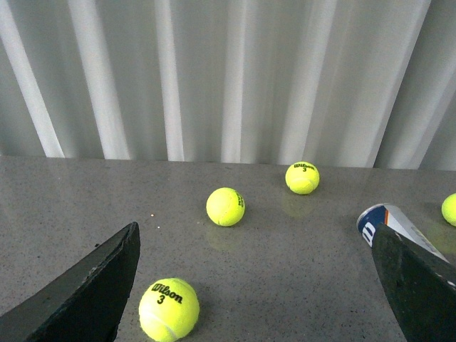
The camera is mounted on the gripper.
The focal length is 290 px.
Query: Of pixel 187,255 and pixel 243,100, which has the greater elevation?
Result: pixel 243,100
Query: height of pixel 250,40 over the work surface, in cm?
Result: 28.3
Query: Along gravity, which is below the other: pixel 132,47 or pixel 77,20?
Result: pixel 132,47
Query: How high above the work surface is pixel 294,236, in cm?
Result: 0.0
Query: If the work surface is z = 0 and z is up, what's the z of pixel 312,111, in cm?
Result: 14.5
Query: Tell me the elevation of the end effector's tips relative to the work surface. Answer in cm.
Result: 27.0
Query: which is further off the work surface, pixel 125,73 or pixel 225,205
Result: pixel 125,73
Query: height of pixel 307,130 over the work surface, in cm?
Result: 9.8
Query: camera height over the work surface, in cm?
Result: 34.1
